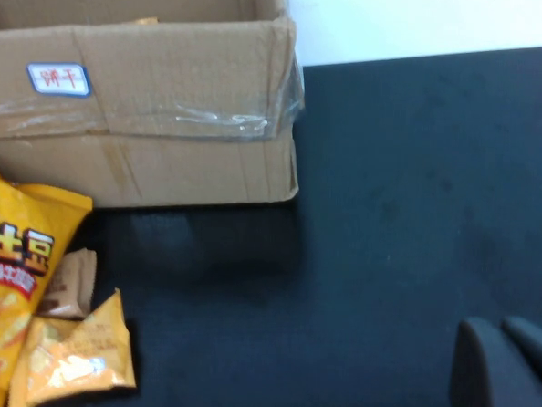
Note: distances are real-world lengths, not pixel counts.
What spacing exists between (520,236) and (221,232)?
257mm

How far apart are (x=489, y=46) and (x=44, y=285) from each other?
20.85 inches

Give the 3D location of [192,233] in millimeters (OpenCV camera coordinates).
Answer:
(-70, 26, 491)

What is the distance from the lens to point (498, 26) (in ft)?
2.035

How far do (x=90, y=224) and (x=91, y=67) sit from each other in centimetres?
17.4

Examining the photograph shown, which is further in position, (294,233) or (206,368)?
(294,233)

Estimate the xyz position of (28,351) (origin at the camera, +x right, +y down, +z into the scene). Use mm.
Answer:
(-171, 105, 394)

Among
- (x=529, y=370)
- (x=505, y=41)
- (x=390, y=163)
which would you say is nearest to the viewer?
(x=529, y=370)

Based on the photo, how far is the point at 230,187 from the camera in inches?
19.04

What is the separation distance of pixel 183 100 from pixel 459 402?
1.039 feet

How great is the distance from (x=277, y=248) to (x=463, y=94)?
0.274 m

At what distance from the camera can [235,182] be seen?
479mm

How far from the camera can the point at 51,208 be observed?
42.7 centimetres

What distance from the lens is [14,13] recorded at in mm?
534

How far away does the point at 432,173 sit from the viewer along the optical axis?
1.709ft

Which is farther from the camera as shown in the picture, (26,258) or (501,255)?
(501,255)

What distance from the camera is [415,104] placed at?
581mm

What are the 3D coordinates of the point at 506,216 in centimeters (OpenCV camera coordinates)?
(20.6, 1.2, 48.6)

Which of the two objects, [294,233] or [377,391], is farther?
[294,233]

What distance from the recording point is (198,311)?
0.443 metres

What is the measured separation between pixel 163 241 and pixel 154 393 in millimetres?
135

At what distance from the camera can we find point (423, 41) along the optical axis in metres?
0.630

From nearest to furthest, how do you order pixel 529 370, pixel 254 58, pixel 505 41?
1. pixel 529 370
2. pixel 254 58
3. pixel 505 41
